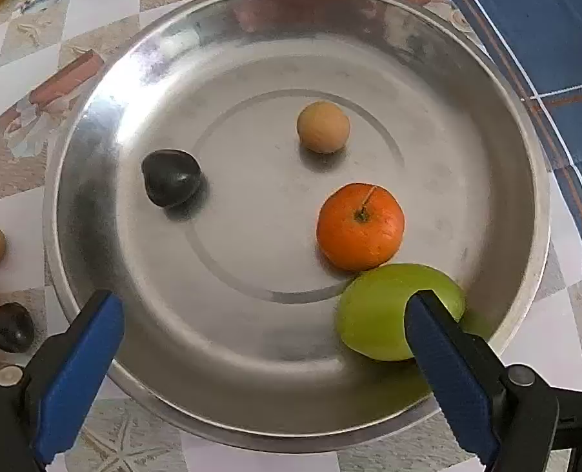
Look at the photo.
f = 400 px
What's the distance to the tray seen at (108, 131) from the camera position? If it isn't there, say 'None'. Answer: about 189 mm
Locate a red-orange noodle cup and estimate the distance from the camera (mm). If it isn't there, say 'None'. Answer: None
